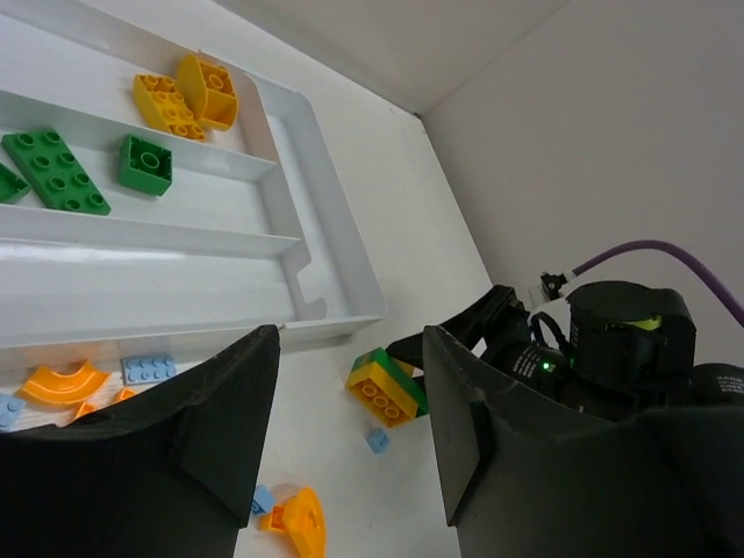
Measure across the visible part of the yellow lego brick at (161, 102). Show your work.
True size ≈ 5.7 cm
Endpoints: (145, 74), (180, 136)
Size in pixels = √((180 - 145)² + (136 - 74)²) = 71 px
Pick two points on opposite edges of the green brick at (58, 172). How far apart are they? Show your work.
True size ≈ 3.1 cm
Endpoints: (35, 190), (75, 160)
Size in pixels = √((75 - 35)² + (190 - 160)²) = 50 px
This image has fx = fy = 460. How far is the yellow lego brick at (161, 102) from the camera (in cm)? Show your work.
Depth = focal length · true size / size in pixels = 460 · 5.7 / 71 = 36.9 cm
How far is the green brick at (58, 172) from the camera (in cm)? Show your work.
Depth = focal length · true size / size in pixels = 460 · 3.1 / 50 = 28.5 cm
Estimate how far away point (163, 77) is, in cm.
37.1
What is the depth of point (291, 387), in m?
0.365
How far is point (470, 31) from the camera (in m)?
0.747
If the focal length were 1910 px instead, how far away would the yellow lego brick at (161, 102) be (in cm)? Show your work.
Depth = focal length · true size / size in pixels = 1910 · 5.7 / 71 = 153.3 cm
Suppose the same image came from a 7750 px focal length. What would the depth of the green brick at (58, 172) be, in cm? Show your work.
Depth = focal length · true size / size in pixels = 7750 · 3.1 / 50 = 480.5 cm
